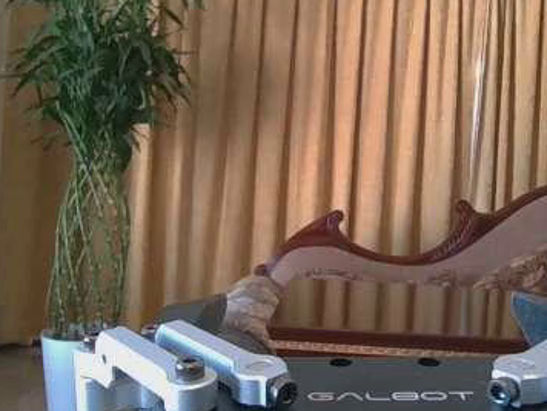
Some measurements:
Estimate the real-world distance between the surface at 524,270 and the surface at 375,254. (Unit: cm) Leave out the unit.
62.9
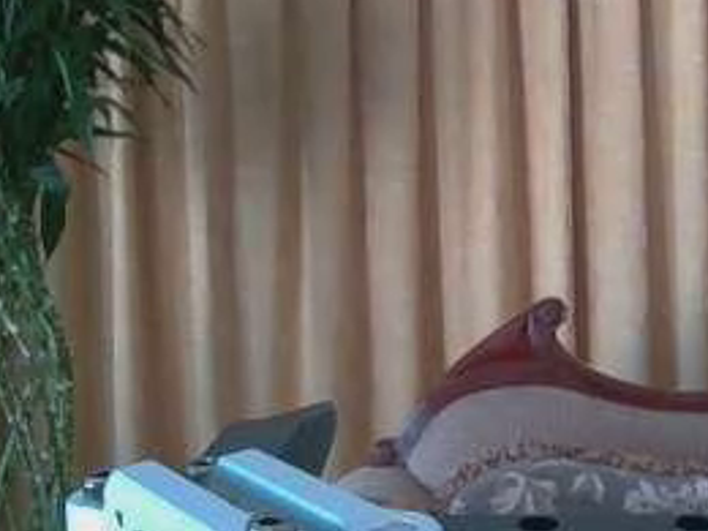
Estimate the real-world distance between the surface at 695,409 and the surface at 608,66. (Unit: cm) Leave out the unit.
90.7
